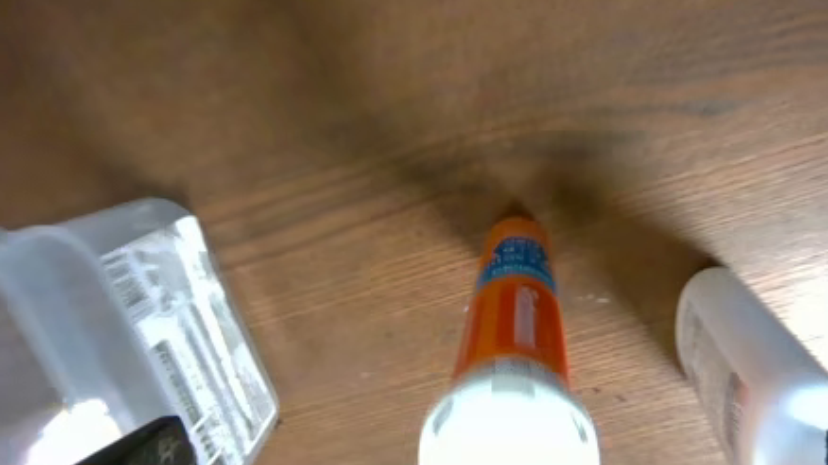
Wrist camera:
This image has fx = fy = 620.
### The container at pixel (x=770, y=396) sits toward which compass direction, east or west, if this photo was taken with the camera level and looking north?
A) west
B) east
B

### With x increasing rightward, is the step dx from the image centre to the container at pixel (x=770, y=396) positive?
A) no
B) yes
B

